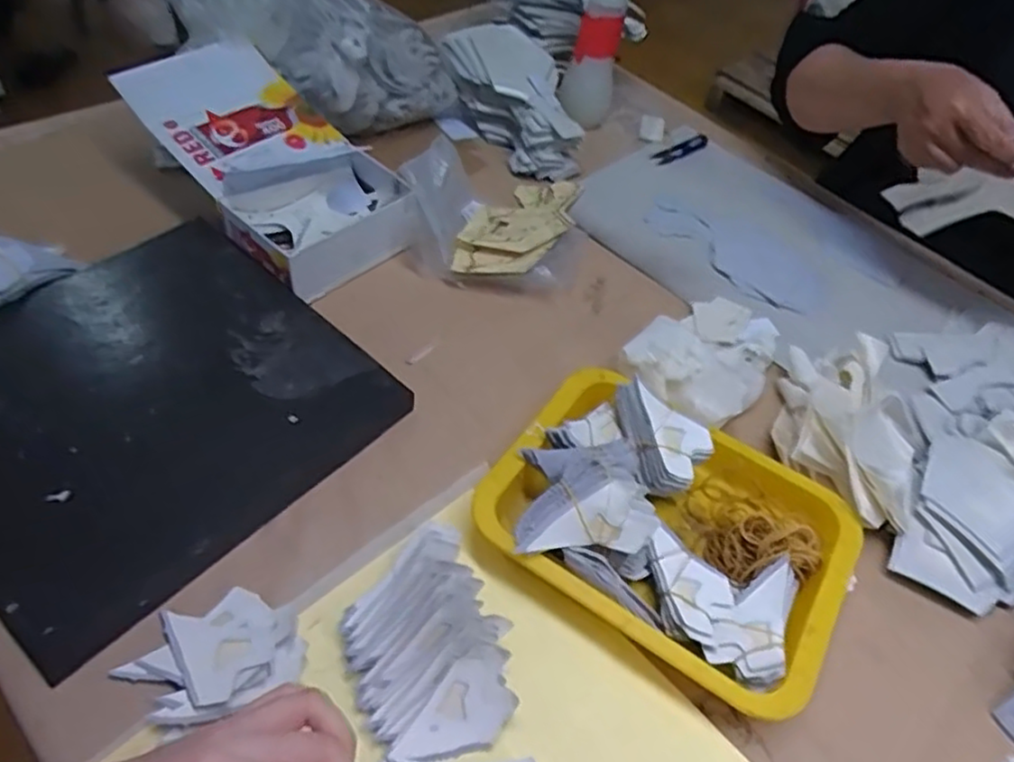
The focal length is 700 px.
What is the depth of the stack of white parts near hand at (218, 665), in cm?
44.6
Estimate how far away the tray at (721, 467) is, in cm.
52.5
